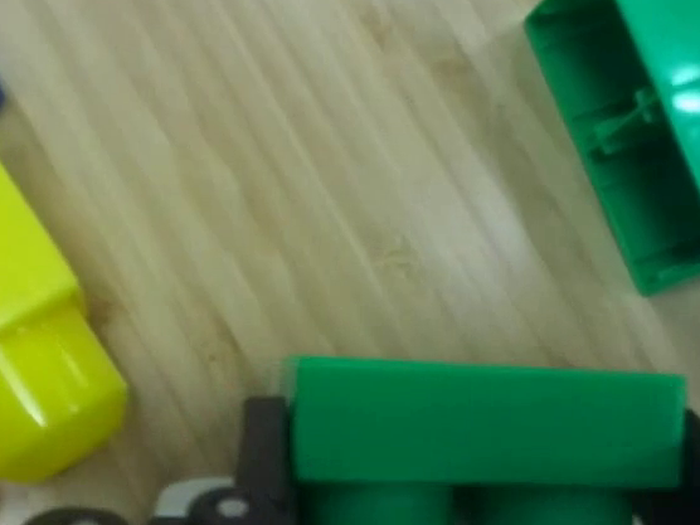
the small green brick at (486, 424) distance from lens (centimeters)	14.6
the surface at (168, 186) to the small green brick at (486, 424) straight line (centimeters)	7.6
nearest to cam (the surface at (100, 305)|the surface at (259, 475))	surface at (259, 475)
